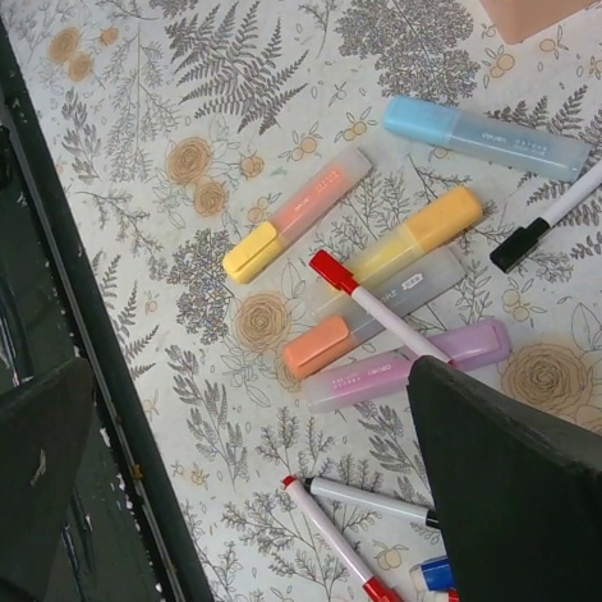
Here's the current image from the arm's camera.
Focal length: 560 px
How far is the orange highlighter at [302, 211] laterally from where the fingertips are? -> right: 3.3 centimetres
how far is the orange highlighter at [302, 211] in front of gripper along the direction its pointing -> 19.6 centimetres
